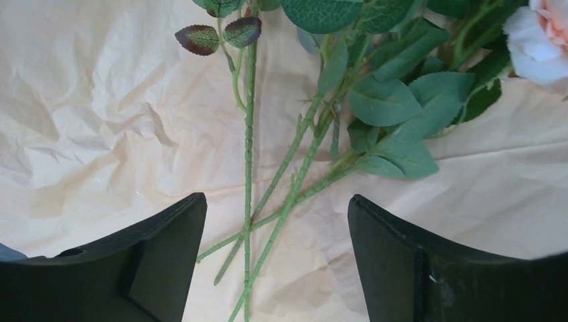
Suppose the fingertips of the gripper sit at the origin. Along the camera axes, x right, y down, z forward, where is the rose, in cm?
(11.1, -7.5, -2.8)
